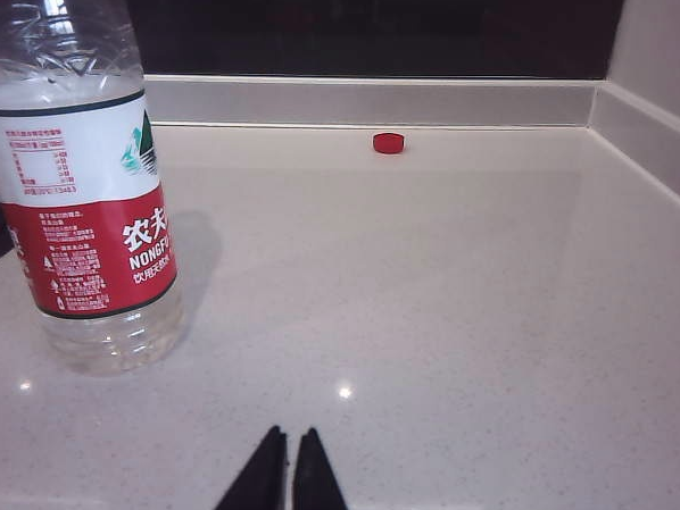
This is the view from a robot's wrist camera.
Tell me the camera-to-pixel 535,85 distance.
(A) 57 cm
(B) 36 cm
(A)
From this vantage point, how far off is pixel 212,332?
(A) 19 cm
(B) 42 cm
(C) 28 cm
(C)
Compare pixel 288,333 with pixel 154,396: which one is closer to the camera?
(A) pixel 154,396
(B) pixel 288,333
(A)
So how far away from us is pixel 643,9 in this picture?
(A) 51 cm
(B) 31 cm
(A)
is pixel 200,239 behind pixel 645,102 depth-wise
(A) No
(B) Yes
(A)
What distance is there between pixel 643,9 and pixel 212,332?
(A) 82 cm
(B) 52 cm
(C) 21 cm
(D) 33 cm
(B)
